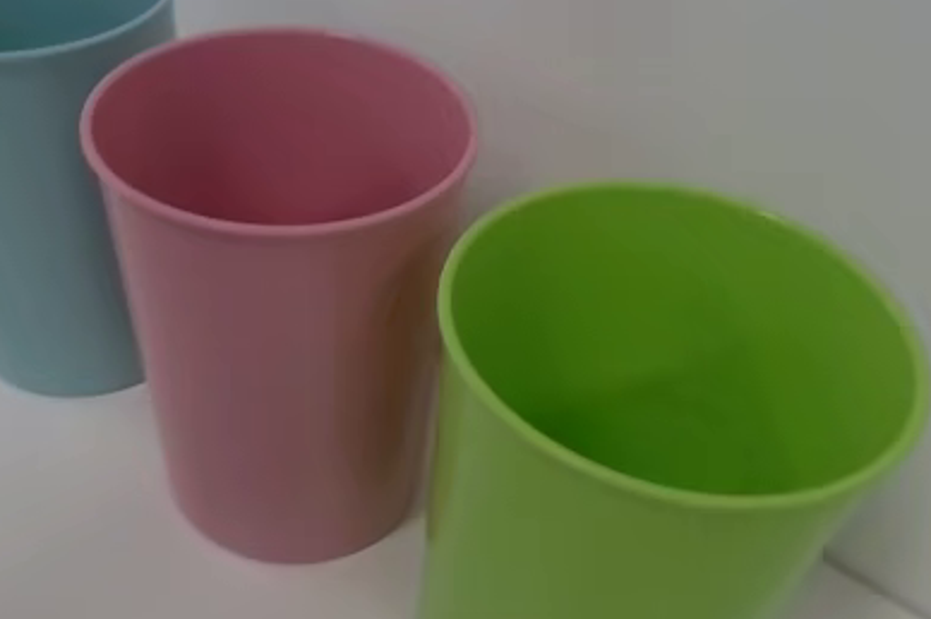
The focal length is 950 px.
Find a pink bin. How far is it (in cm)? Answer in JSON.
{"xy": [281, 298], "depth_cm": 37.7}
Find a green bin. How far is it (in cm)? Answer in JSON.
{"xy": [641, 490], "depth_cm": 26.7}
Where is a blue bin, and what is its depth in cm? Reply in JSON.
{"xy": [20, 154], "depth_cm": 45.6}
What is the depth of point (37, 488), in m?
0.526
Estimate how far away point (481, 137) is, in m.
0.552
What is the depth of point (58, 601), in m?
0.480
